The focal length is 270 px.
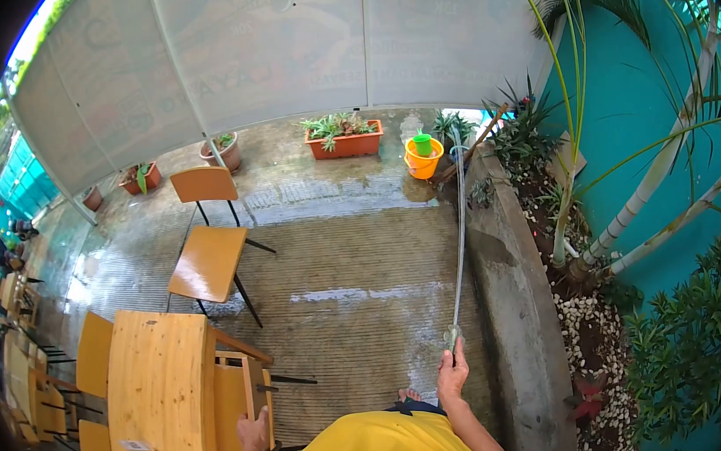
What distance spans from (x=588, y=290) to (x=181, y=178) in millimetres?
2146

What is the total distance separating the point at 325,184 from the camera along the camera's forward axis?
2158 millimetres

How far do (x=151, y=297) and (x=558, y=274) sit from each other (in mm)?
2730

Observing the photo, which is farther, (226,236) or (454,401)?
(226,236)

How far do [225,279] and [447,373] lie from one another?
3.562ft

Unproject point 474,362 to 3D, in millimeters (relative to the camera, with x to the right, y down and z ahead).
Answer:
(635, 766, 1281)

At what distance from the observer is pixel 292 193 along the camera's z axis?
7.100 ft

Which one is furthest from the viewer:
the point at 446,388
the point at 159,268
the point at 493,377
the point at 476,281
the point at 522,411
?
the point at 159,268

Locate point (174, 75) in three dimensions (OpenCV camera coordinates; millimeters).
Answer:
(-1266, -1029, 1293)

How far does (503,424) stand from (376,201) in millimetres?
1733

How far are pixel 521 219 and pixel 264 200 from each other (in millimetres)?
1897

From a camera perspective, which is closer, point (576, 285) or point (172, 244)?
point (576, 285)

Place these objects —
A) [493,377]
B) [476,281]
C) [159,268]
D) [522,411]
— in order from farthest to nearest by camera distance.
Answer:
[159,268] → [476,281] → [493,377] → [522,411]

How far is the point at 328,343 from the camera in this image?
1.43 metres

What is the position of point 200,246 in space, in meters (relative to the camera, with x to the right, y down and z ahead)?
(-0.921, 0.100, 1.350)

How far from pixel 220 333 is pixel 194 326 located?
0.13 m

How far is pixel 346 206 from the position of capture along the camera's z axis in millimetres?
2047

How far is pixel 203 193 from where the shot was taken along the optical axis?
122.7 cm

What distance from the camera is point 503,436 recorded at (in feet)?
3.08

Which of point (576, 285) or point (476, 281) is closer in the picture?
point (576, 285)

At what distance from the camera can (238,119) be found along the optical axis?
69.49 inches

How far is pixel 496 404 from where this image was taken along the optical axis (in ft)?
3.58

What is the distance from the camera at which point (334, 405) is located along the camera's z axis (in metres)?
1.20
